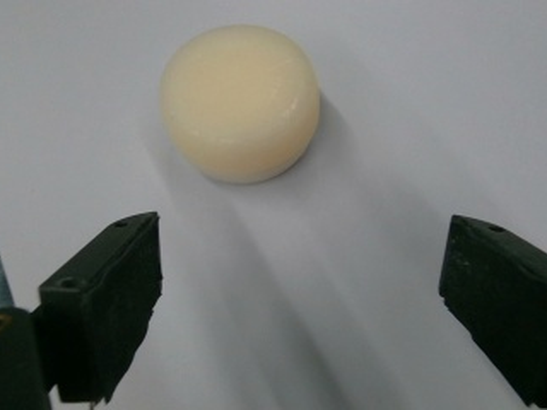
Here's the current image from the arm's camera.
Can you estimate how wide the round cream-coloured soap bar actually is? Roughly 6 cm.
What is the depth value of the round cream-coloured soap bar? About 14 cm from the camera.
